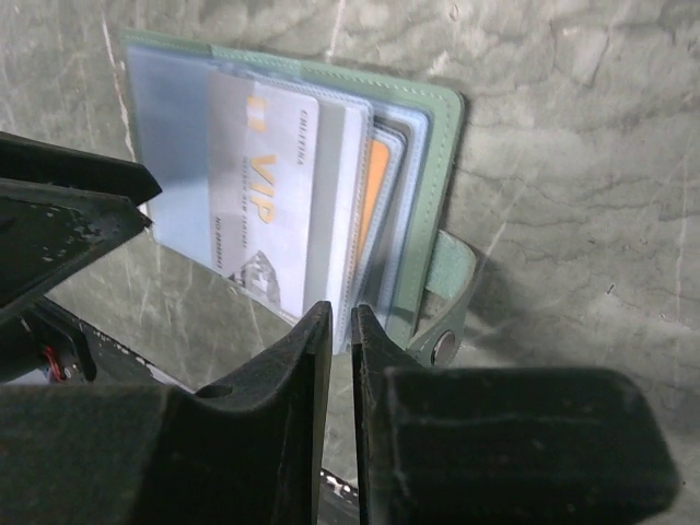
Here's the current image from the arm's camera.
The orange card at pixel (371, 199) has a depth from the camera of 138 millimeters.
The depth of the clasp strap at pixel (451, 287) is 142 millimeters.
The point at (185, 19) sits deeper in the scene than the point at (267, 111), by 25 millimeters.
The point at (526, 268) lies at roughly 126 millimeters from the camera.
Looking at the point at (341, 310) and the point at (304, 330), the one further back is the point at (341, 310).
From the viewpoint of this photo, the point at (461, 207) is 131 millimeters away.
